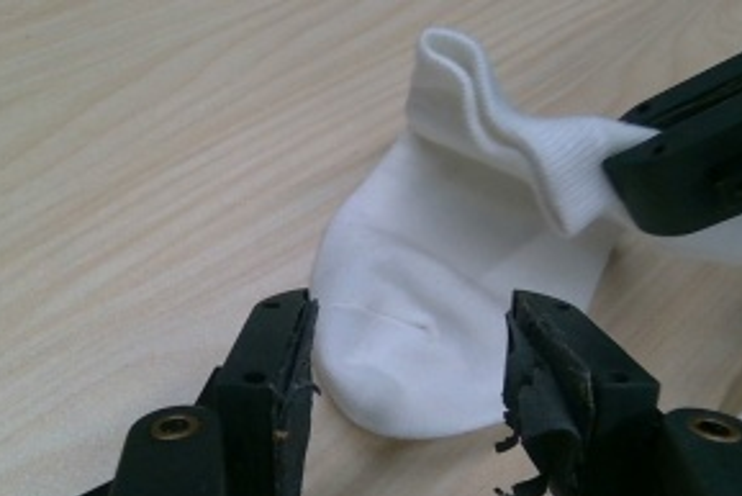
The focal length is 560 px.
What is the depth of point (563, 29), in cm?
25.2
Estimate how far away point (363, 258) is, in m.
0.161
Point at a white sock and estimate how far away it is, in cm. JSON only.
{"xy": [483, 214], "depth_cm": 16.9}
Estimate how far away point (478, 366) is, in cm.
15.0
